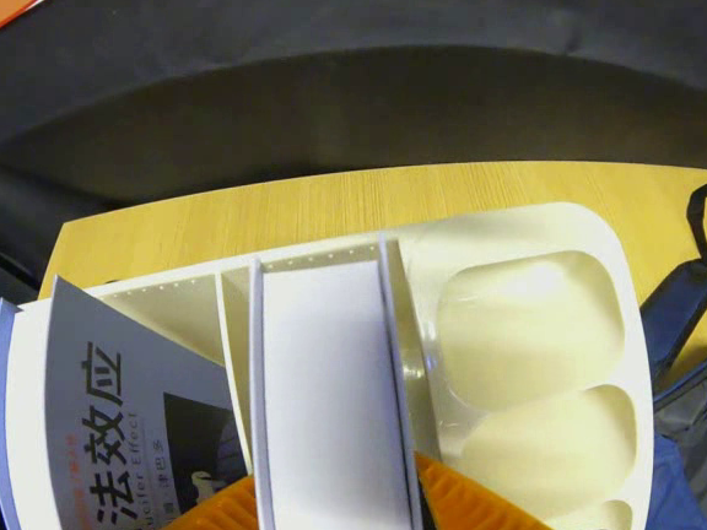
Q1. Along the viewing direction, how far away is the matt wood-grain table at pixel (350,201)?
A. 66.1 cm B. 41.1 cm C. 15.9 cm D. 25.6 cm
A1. B. 41.1 cm

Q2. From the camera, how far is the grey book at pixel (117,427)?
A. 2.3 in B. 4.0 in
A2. B. 4.0 in

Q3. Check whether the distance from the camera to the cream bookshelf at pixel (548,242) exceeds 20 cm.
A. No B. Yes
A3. A. No

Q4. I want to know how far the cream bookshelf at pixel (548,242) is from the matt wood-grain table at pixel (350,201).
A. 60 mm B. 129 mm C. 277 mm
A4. C. 277 mm

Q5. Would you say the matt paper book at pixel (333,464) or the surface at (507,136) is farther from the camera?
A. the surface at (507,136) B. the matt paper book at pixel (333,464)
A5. A. the surface at (507,136)

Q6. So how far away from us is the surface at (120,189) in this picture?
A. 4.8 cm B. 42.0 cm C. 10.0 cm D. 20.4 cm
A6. B. 42.0 cm

